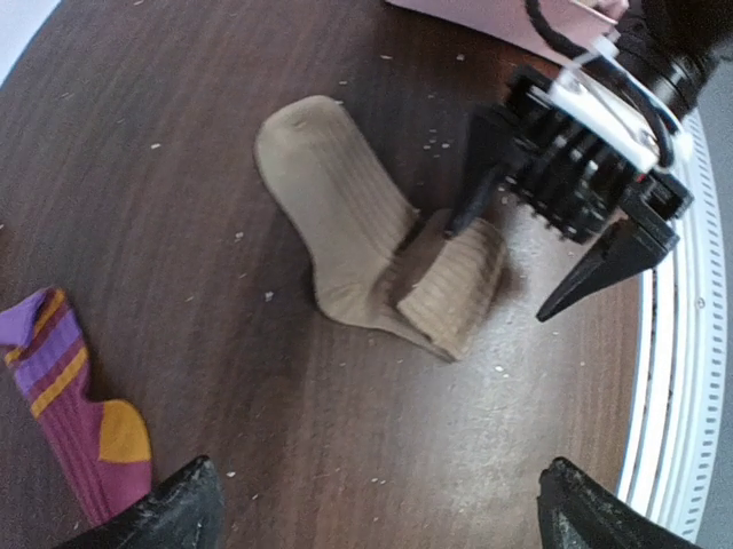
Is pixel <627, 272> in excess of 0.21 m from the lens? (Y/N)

N.

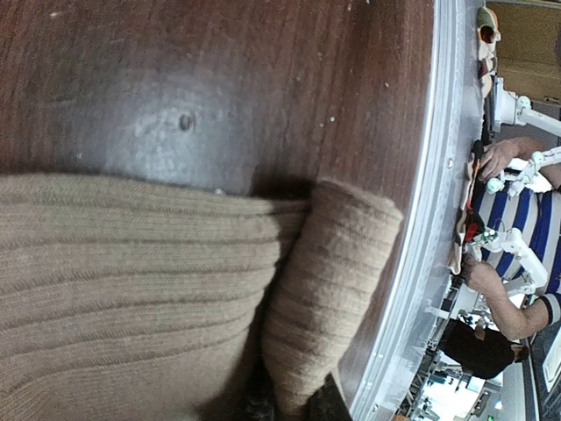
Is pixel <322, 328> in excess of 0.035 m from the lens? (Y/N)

Y.

